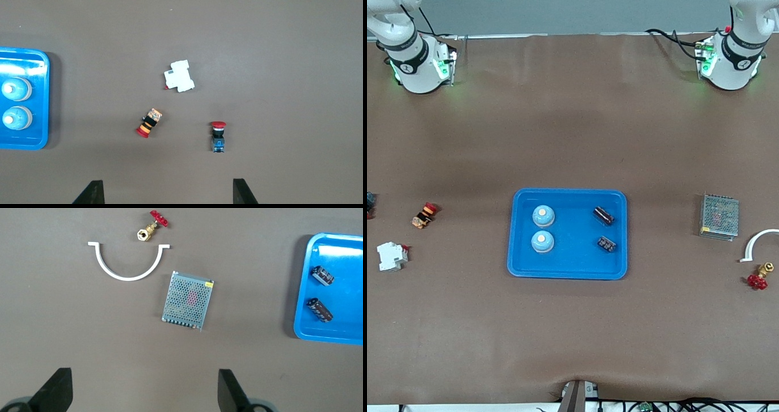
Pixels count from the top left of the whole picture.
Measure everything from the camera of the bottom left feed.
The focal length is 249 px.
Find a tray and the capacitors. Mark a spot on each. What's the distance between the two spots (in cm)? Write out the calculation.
Tray: at (302, 324), depth ≈ 63.9 cm
Capacitors: at (320, 310), depth ≈ 60.9 cm
Offset in the image plane ≈ 4.9 cm
Depth offset = 63.9 - 60.9 = 3.0 cm
Distance = √(offset in the image plane² + depth offset²) = √(4.9² + 3.0²) = 5.7 cm
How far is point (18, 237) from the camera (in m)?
0.620
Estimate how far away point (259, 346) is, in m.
0.648
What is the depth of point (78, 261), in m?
0.627
